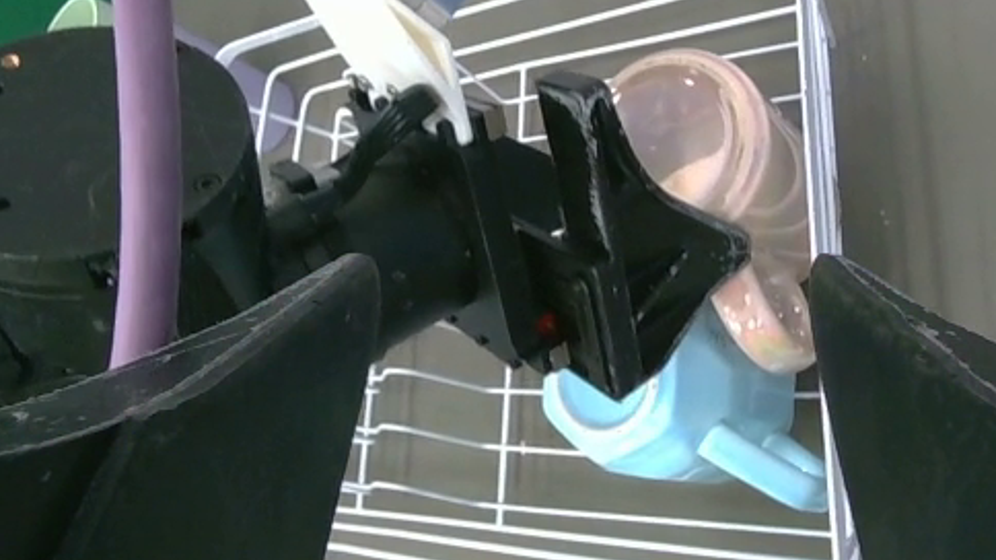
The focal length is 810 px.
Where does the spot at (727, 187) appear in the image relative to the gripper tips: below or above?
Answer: above
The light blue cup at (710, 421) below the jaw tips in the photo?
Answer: yes
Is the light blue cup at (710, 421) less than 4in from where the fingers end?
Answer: no
